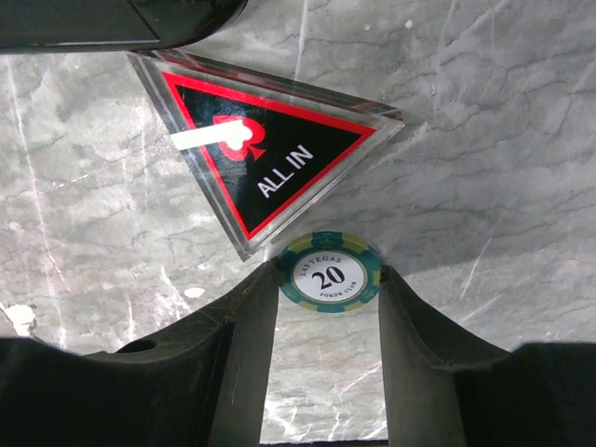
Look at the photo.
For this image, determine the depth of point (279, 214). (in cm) 13.2 cm from the camera.
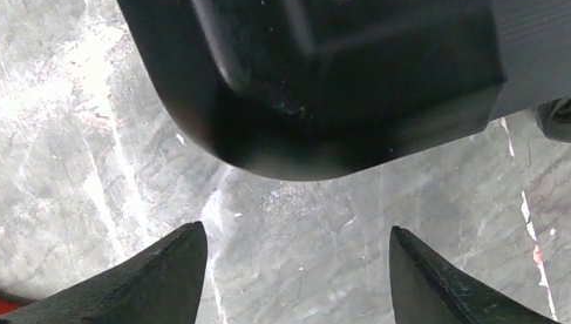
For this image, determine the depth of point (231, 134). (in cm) 7.8 cm from the camera.
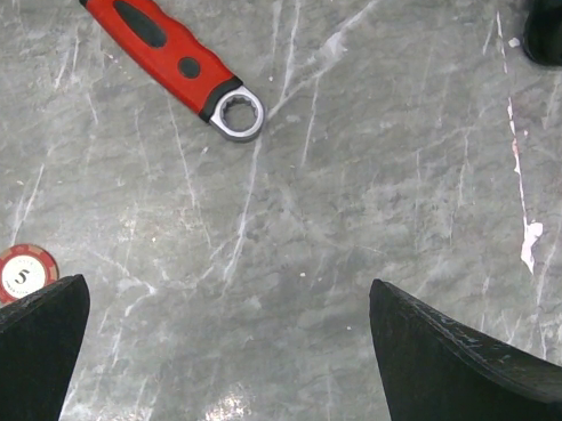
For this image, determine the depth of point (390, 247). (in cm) 31.9 cm from the camera.
